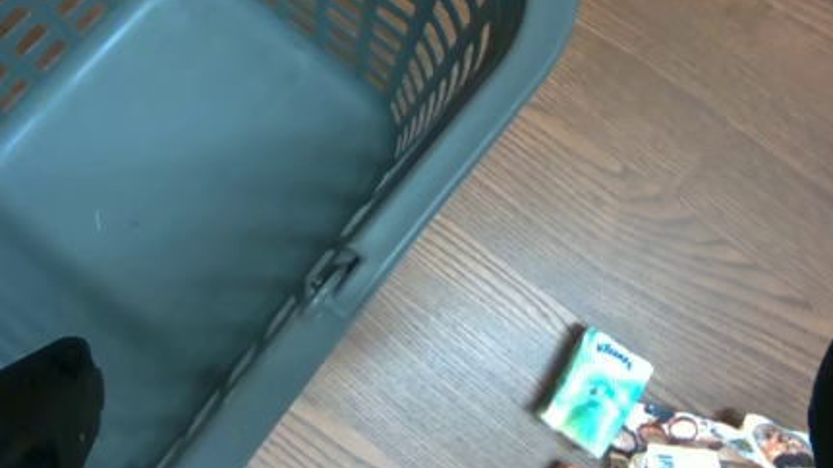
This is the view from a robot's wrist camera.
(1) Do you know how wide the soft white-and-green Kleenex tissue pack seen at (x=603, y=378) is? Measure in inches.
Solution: 2.1 inches
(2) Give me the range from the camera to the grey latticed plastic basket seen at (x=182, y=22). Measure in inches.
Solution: 18.3 inches
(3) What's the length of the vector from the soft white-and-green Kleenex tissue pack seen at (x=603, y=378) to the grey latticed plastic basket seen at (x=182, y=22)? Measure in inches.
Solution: 15.8 inches
